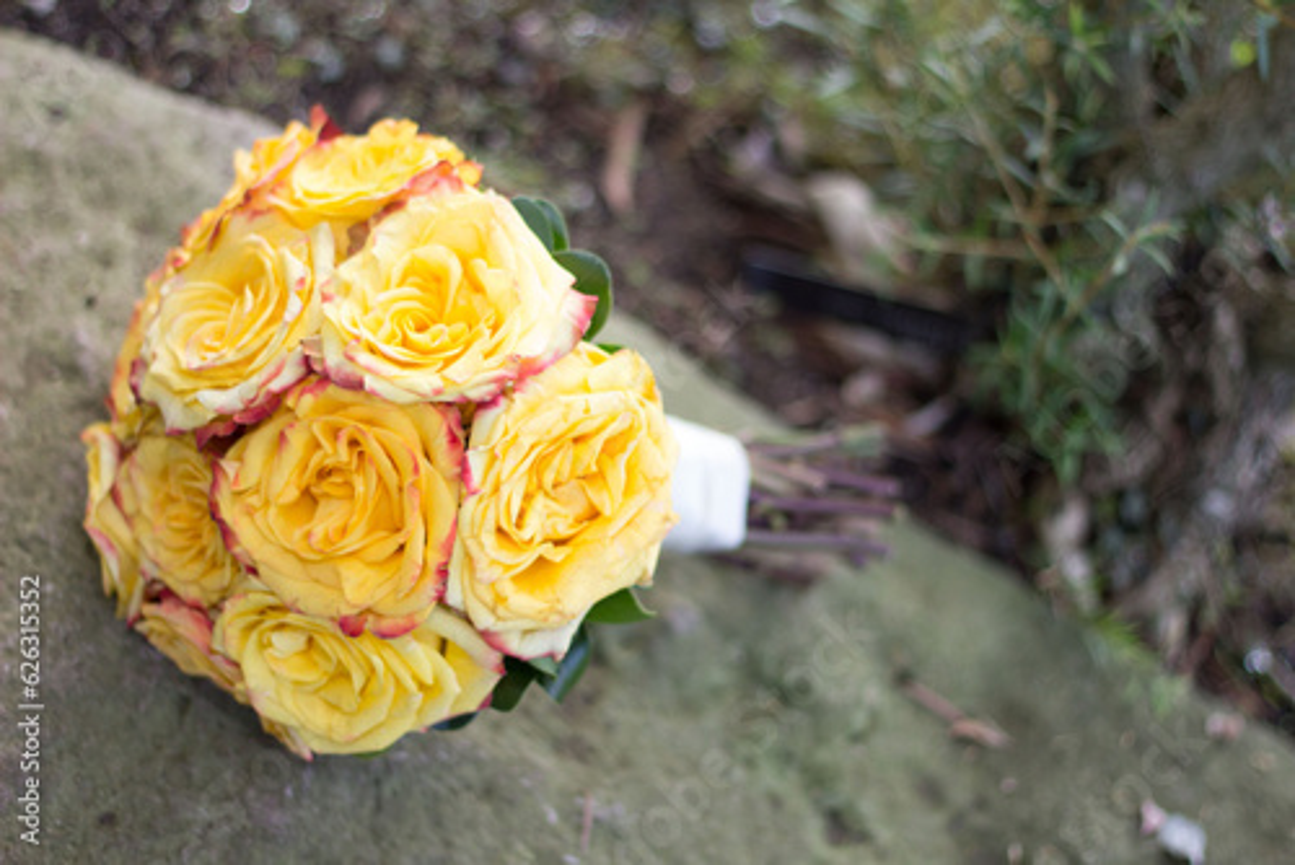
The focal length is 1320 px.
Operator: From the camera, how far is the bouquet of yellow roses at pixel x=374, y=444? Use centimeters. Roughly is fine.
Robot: 38cm
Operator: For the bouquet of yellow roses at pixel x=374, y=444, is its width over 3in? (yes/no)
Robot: yes
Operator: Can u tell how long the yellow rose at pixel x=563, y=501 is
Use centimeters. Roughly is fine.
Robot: 10cm
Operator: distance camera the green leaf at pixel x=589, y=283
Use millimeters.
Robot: 448mm
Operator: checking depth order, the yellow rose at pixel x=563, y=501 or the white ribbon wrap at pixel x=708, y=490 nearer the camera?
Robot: the yellow rose
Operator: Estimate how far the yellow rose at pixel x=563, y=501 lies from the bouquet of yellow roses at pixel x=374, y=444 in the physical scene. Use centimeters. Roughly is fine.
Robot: 6cm
